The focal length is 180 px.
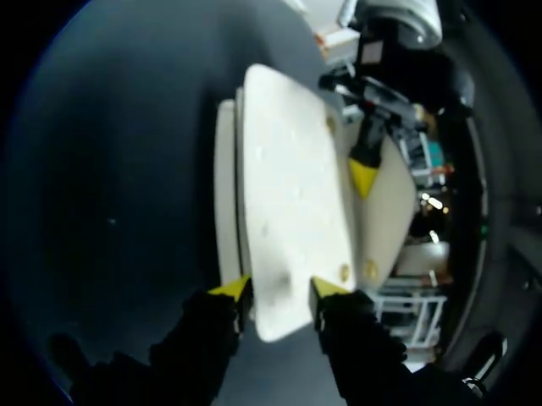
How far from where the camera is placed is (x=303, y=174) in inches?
5.19

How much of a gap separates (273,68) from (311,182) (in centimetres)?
22.3

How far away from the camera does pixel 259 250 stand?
0.104 meters

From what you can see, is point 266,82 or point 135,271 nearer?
point 135,271

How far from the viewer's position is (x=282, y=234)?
0.116 metres

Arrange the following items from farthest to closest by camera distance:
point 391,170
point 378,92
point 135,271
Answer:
point 391,170 > point 378,92 > point 135,271

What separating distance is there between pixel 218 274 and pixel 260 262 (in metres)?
0.054

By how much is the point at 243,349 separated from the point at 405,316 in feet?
13.303

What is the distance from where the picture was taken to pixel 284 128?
0.398ft

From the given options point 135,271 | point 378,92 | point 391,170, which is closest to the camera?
point 135,271

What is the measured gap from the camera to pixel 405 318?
8.219 feet

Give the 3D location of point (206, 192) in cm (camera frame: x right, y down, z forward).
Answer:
(-5.7, -1.4, 13.4)

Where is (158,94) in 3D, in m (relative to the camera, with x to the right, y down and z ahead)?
(-0.095, -0.092, 0.096)

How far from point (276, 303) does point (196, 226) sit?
0.080 meters

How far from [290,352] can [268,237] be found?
0.677 ft

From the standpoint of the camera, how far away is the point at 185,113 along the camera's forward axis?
0.118 metres

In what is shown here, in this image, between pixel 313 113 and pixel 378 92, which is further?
pixel 313 113

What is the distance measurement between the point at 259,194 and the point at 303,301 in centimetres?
8.8

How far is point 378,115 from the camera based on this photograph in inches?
4.88

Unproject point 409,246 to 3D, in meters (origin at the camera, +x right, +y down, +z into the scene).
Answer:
(2.878, 0.804, 3.173)

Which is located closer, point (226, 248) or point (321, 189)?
point (226, 248)

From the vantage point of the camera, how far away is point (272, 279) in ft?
0.356

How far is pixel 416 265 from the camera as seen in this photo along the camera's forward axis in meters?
2.974
